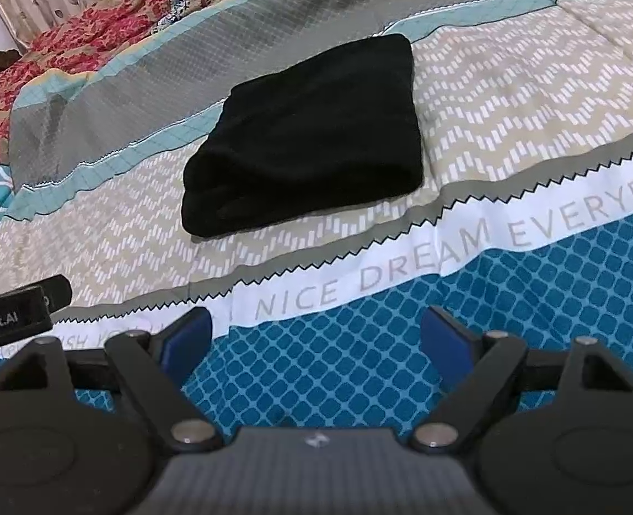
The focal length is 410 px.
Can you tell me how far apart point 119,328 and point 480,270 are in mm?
291

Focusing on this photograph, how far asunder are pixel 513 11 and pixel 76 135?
2.627 ft

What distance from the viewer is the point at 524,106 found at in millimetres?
272

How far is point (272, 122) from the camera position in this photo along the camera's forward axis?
34.2cm

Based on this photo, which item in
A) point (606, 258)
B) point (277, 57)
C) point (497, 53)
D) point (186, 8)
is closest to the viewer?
point (606, 258)

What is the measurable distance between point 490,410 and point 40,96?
1.04 metres

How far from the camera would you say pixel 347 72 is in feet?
1.12

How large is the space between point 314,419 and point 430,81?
31.6cm

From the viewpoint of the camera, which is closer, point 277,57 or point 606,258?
point 606,258

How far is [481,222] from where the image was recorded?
222 mm

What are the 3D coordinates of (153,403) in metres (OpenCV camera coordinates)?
(-0.028, 0.026, 0.065)

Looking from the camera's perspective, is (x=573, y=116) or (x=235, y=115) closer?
(x=573, y=116)

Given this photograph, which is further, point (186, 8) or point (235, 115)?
point (186, 8)

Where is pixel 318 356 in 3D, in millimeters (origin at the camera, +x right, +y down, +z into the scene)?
(1, 56, 228)

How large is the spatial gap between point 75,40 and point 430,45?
3.420 feet

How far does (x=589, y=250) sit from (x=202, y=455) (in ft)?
0.70

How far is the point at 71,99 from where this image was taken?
74.5cm

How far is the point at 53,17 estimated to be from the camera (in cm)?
111.3

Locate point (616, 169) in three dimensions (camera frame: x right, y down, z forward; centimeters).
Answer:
(18.8, -4.9, 20.2)

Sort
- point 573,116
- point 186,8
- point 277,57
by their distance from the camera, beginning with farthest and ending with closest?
point 186,8
point 277,57
point 573,116

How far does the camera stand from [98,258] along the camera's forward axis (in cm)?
41.8

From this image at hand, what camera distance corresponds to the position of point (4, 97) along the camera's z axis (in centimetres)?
76.8

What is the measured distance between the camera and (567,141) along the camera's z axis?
234mm
